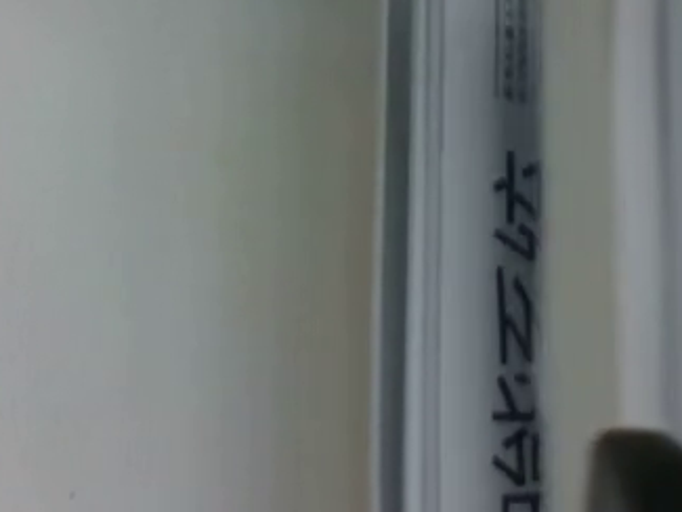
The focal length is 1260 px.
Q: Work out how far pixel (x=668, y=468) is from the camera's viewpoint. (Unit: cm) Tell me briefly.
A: Close to 10.4 cm.
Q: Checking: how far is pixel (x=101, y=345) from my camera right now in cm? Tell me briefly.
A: 27.4 cm.
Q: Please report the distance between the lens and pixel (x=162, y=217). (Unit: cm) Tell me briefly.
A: Close to 28.9 cm.
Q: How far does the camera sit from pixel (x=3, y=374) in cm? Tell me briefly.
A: Roughly 25.9 cm.
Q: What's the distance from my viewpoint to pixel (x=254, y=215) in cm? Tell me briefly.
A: Looks like 30.5 cm.
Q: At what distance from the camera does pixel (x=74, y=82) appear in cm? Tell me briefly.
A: Estimated at 27.8 cm.
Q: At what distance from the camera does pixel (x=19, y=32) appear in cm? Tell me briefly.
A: Roughly 27.1 cm from the viewpoint.
